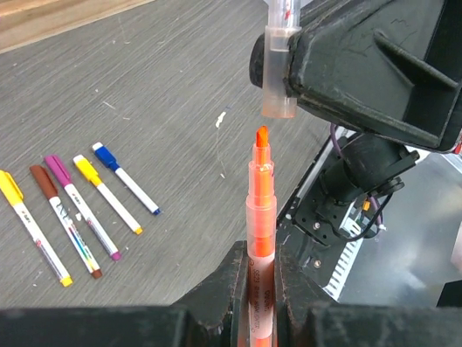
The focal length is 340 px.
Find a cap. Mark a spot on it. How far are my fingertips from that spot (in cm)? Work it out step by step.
Where the fingertips would meet: pixel (258, 250), depth ≈ 14.9 cm
Cap: pixel (54, 162), depth ≈ 37.8 cm
Forward = object depth - fingertip depth = 37.8 - 14.9 = 22.9 cm
Right of the fingertips ≈ -23.0 cm
Down from the fingertips ≈ -7.2 cm
Total distance = √(forward² + right² + down²) = √(22.9² + (-23.0)² + (-7.2)²) = 33.2 cm
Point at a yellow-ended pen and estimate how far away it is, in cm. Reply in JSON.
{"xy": [7, 185], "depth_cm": 35.1}
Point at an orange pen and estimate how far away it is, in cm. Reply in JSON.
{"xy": [261, 200], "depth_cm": 10.8}
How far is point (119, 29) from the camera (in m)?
0.48
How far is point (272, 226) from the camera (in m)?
0.12
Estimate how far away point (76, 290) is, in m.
0.35
